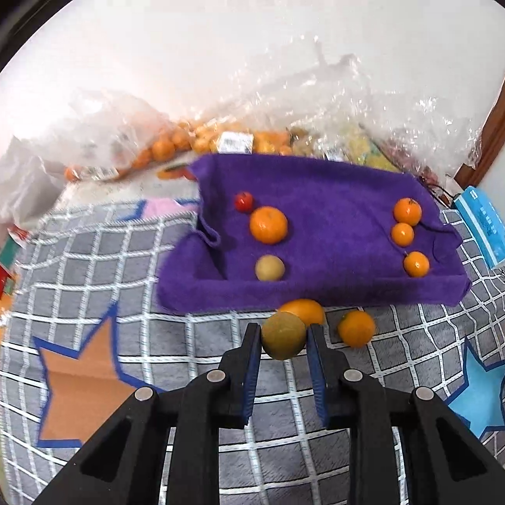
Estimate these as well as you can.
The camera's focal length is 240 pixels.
Query: From the camera, how far is the purple towel? No need to be exact. Don't use digits.
Result: Two hundred seventy-one millimetres
Query: Is it the round orange at (268, 223) or the yellow-green fruit at (283, 332) that's closer to the camera?
Result: The yellow-green fruit
Query: So how far away from us is the cherry tomato at (242, 202) in this picture? No need to be exact. Don't use digits.
Result: Two hundred seventy millimetres
Query: Let me know whether the round orange at (268, 223) exceeds 20 millimetres in width.
Result: Yes
